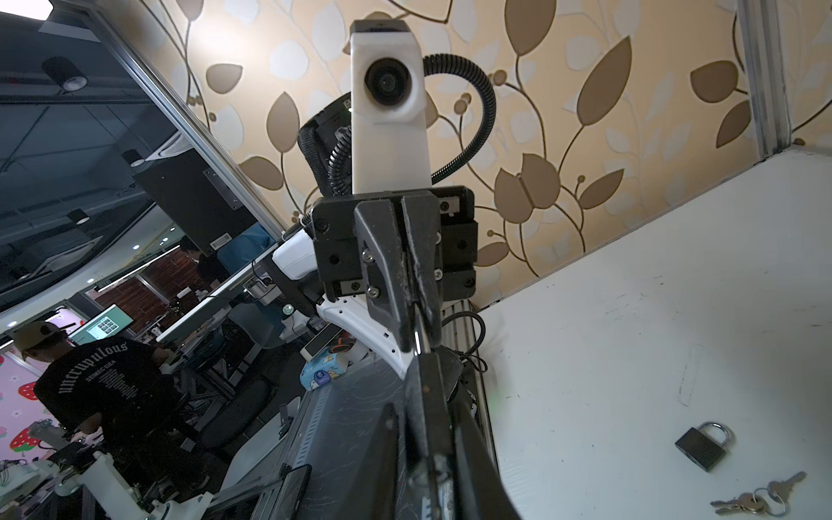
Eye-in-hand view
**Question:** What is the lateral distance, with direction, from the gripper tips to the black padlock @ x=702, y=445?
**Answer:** That's 30.7 centimeters right.

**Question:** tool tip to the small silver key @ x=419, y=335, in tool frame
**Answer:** 0.1 centimeters left, 1.4 centimeters up and 2.2 centimeters forward from the fingertips.

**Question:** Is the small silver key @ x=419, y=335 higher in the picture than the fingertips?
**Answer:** Yes.

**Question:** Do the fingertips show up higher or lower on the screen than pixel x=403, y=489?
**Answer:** In the image, the fingertips appear higher than pixel x=403, y=489.

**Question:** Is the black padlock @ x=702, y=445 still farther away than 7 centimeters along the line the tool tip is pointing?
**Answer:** Yes

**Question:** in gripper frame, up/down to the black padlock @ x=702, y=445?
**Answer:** Offset is 23.6 centimeters down.

